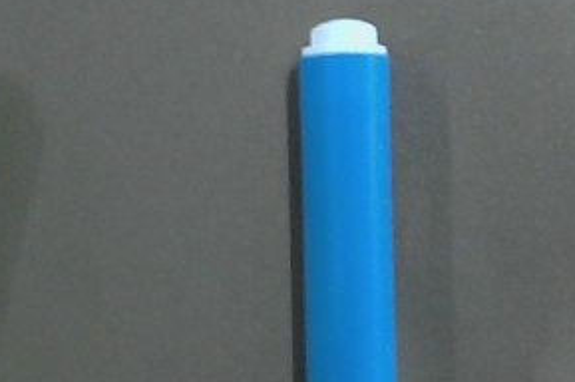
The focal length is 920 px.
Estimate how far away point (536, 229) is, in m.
0.169
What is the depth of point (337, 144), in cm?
15.8
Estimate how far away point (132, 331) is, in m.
0.168
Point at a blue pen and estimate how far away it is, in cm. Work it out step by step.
Location: (349, 289)
Endpoints: (300, 284), (394, 282)
Apparent span = √((394 − 300)² + (284 − 282)²) = 94 px
Actual span ≈ 1.6 cm
Distance = focal length × actual span / apparent span = 920 × 1.6 / 94 = 15.7 cm
